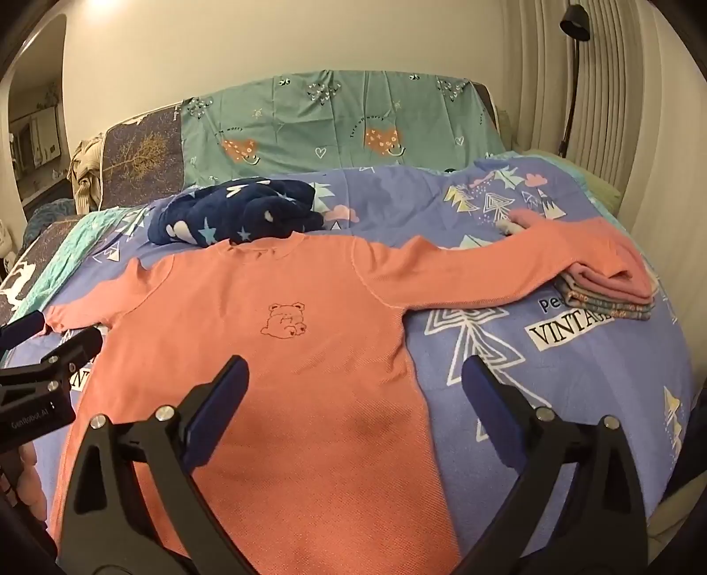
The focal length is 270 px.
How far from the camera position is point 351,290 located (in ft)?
1.057

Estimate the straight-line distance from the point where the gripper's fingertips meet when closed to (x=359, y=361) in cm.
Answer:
11.3

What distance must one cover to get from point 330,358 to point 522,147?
5.113 feet

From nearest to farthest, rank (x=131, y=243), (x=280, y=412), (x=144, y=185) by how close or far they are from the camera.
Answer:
(x=280, y=412) < (x=131, y=243) < (x=144, y=185)

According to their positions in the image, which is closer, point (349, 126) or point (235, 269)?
point (235, 269)

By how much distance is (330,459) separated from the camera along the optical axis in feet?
0.525

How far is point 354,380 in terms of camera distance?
0.716ft

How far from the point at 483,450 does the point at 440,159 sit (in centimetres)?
111.6

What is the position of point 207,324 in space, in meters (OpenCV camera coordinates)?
(-0.169, 0.052, 0.277)

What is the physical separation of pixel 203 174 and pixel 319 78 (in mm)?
667

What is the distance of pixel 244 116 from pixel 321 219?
825 millimetres

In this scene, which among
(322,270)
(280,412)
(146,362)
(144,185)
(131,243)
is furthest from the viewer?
(144,185)

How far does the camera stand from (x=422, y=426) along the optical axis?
17.7 centimetres

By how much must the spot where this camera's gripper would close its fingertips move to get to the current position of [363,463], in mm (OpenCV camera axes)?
(5, 91, 27)

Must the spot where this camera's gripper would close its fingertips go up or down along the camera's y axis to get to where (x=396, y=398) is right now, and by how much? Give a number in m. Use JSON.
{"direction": "down", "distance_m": 0.059}

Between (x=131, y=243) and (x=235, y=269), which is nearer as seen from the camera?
(x=235, y=269)

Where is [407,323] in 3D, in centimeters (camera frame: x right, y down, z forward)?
(5.5, 4.6, 27.7)

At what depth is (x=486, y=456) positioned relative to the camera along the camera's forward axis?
0.505ft

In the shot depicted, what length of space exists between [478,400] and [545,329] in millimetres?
216

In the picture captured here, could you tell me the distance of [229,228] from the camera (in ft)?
1.451

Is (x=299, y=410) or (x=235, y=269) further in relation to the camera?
(x=235, y=269)

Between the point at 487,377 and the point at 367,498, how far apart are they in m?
0.121

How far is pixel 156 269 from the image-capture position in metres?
0.356

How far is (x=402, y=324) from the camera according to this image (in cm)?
26.2

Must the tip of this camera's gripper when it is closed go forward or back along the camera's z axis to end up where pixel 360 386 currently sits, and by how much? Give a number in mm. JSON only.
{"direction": "forward", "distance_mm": 84}

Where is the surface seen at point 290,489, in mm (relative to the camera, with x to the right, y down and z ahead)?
(-43, 142, 139)

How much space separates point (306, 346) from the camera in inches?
9.96
